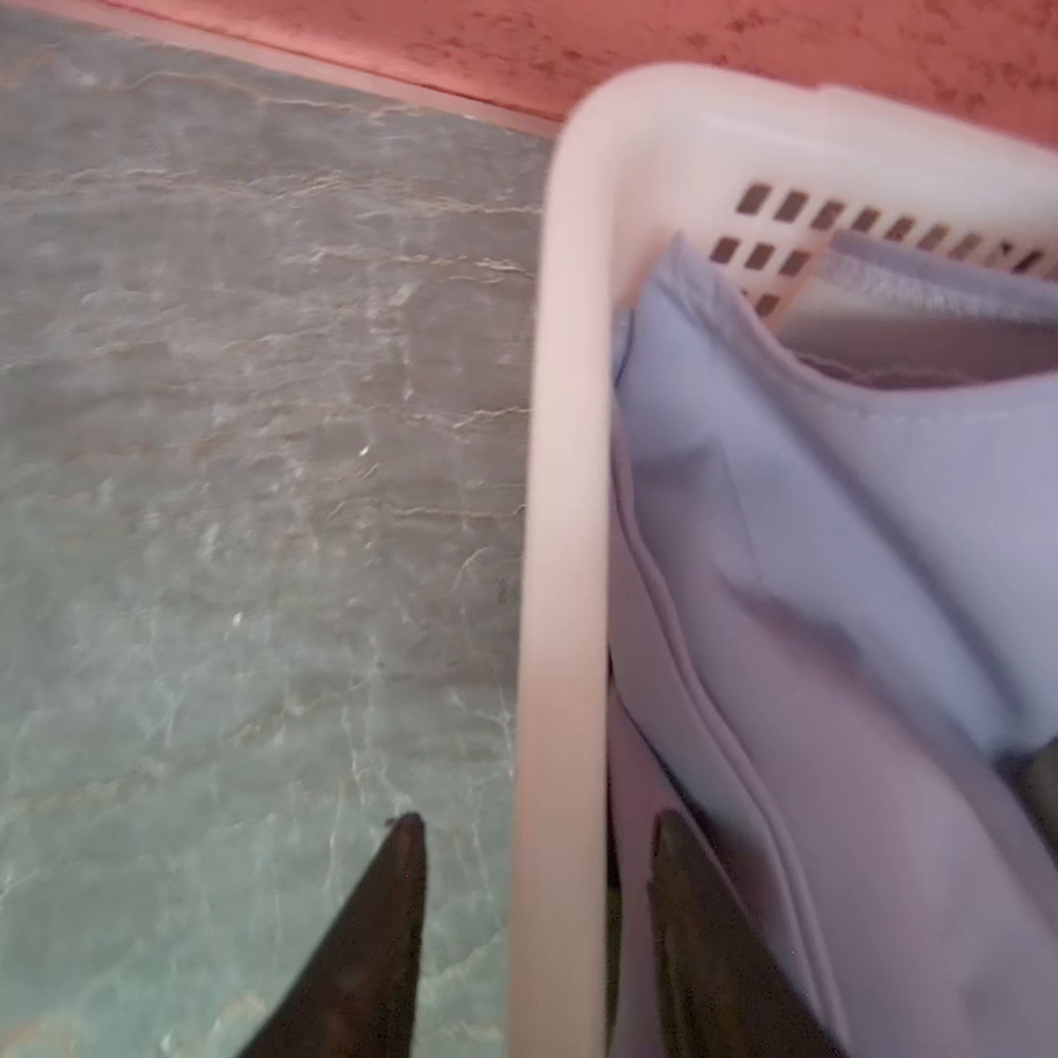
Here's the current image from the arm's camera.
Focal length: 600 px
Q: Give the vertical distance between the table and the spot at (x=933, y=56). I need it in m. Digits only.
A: 0.050
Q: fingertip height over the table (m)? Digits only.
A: 0.092
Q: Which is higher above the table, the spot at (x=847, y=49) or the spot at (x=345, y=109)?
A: spot at (x=847, y=49)
